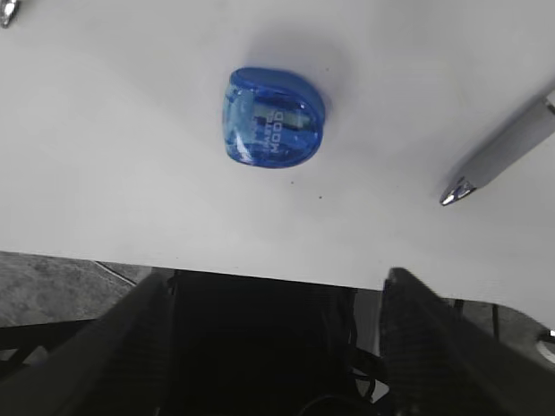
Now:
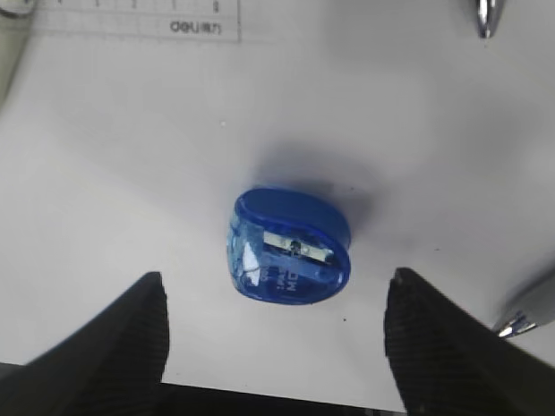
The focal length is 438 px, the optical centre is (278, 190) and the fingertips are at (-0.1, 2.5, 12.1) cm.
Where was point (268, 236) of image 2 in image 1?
[257, 104]
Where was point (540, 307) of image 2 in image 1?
[476, 172]
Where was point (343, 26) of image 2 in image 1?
out of view
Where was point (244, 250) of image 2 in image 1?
[237, 116]
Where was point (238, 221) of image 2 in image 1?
[233, 89]
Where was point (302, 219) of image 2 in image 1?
[285, 87]
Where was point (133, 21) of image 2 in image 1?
out of view
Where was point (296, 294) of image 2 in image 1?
[279, 158]
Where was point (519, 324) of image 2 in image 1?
[459, 191]
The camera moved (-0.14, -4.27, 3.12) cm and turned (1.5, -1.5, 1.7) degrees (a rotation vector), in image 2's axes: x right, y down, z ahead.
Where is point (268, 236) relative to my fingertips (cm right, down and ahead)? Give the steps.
Same point in image 1: (257, 104)
Lens distortion: small
With the camera's turn undone = (257, 104) rotated by (-1.5, 1.5, -1.7) degrees = (266, 116)
Shift in y = 116 - 236 = -120 px
Pixels from centre = 116 - 190 = -74 px
Depth = (focal length · move down - pixels from centre · move ahead) / shift = (438 · (-4.27) - (-74) · 3.12) / (-120) = (-1870.26 - (-230.88)) / (-120) = -1639.38 / (-120) = 13.7 cm
Right of the camera = (x - centre x) · depth / focal length = (268 - 278) · 13.7 / 438 = -0.3 cm
Down from the camera = (y - centre y) · depth / focal length = (236 - 190) · 13.7 / 438 = 1.4 cm
Offset = (right, down, depth) - fingertips = (-0.3, 1.4, 13.7) - (-0.1, 2.5, 12.1) = (-0.2, -1.1, 1.6) cm
Would closing now pinch that exact spot? no
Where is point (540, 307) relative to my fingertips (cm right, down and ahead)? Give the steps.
Same point in image 1: (476, 172)
Lens distortion: small
With the camera's turn undone = (476, 172) rotated by (-1.5, 1.5, -1.7) degrees = (489, 177)
Shift in y = 177 - 307 = -130 px
Pixels from centre = 177 - 190 = -13 px
Depth = (focal length · move down - pixels from centre · move ahead) / shift = (438 · (-4.27) - (-13) · 3.12) / (-130) = (-1870.26 - (-40.56)) / (-130) = -1829.7 / (-130) = 14.1 cm
Right of the camera = (x - centre x) · depth / focal length = (540 - 278) · 14.1 / 438 = 8.4 cm
Down from the camera = (y - centre y) · depth / focal length = (307 - 190) · 14.1 / 438 = 3.8 cm
Offset = (right, down, depth) - fingertips = (8.4, 3.8, 14.1) - (-0.1, 2.5, 12.1) = (8.5, 1.3, 2.0) cm
Would closing now pinch that exact spot? no
